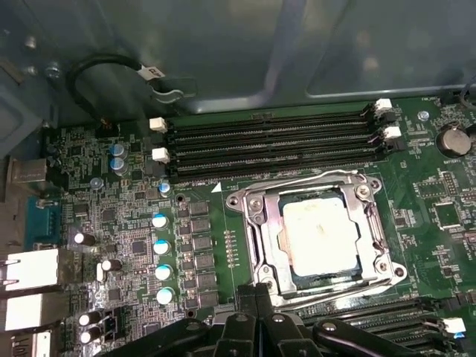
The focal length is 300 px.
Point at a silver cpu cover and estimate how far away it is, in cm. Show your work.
Location: (313, 228)
Edges: (248, 250), (380, 227)
Apparent size = sqrt((380 - 248)^2 + (250 - 227)^2) = 134 px
Real size: about 8.3 cm
Distance = focal length * real size / apparent size = 300 * 8.3 / 134 = 18.6 cm
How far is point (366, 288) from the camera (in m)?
0.172
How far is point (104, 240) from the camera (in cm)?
17.0
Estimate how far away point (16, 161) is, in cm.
15.4
